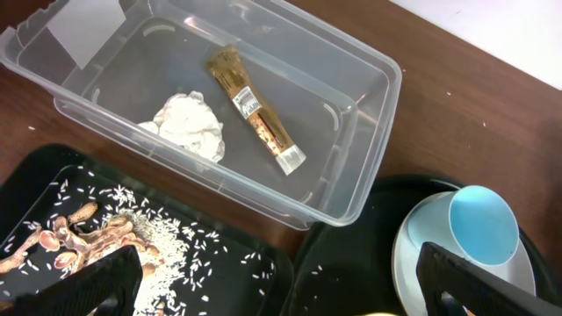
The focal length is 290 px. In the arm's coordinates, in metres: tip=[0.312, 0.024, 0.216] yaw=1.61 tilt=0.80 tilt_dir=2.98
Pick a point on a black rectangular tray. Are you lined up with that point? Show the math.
Black rectangular tray: pixel (233, 290)
Where the gripper would land if lowered straight down: (236, 256)
Gap right in the image ≈ -0.001 m
Gap up in the image ≈ -0.034 m
Image right, in the arm's axes = (cos(yaw), sin(yaw)) = (cos(1.61), sin(1.61)) = (-0.039, 0.999)
Image up, in the arm's axes = (-sin(yaw), cos(yaw)) = (-0.999, -0.039)
Move = gap right · image right + gap up · image up = -0.001 · (-0.039, 0.999) + (-0.034) · (-0.999, -0.039) = (0.034, 0.000) m
Target = tip + move = (0.312, 0.024) + (0.034, 0.000) = (0.346, 0.024) m
Length of the move = √(0.034² + 0.000²) = 0.034 m
Lined up (within 0.02 m)? 0.034 ≥ 0.02, so no
